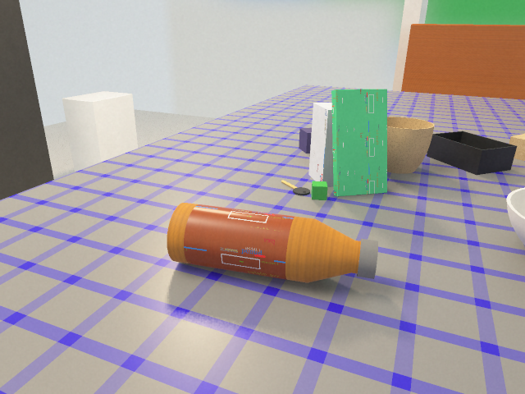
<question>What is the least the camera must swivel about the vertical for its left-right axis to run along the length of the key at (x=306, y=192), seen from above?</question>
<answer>~50°</answer>
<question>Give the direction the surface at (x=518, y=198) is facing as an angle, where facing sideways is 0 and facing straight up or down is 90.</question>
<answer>~17°</answer>
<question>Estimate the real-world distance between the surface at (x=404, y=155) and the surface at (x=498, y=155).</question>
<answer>~15.0cm</answer>
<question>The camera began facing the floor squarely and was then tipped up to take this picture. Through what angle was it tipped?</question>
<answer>~67°</answer>
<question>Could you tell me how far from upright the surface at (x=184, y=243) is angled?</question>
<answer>~10°</answer>
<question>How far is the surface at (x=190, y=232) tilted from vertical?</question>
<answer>~31°</answer>
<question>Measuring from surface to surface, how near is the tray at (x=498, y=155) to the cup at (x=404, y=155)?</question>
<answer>~5.0cm</answer>
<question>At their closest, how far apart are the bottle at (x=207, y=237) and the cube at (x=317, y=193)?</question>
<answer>~14.2cm</answer>
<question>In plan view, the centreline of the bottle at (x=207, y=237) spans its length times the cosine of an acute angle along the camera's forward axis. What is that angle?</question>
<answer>~76°</answer>
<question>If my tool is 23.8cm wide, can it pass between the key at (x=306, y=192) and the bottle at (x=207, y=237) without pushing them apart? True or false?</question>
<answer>False</answer>
